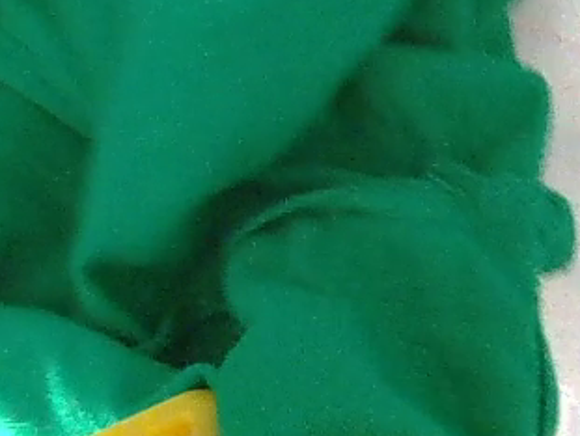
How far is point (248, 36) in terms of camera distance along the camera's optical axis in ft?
0.36

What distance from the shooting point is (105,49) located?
129 millimetres

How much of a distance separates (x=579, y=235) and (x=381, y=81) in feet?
0.20

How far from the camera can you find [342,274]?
0.328 feet

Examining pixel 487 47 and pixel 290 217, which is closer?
pixel 290 217

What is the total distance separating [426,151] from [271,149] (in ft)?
0.09

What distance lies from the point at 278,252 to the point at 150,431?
0.03 metres

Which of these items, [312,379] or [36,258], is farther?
[36,258]

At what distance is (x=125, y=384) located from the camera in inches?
4.69

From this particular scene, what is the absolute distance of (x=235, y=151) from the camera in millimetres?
114

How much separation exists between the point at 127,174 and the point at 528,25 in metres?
0.09

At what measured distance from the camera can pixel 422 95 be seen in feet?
0.40

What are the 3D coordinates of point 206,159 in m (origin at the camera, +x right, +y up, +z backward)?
(-0.013, 0.009, -0.114)

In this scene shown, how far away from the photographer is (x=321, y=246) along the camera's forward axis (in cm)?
10.4

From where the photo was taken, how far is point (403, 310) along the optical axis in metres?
0.10

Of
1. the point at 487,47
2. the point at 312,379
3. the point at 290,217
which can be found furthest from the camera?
the point at 487,47

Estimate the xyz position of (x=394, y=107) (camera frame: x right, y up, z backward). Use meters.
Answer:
(0.017, 0.019, -0.124)

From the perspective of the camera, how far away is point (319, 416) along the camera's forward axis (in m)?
0.08

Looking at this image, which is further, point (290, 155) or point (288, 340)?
point (290, 155)

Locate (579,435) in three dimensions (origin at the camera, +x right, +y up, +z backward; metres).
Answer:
(0.061, -0.046, -0.166)

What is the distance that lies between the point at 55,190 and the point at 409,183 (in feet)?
0.25

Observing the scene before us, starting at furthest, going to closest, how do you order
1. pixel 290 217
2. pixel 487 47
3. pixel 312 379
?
pixel 487 47, pixel 290 217, pixel 312 379
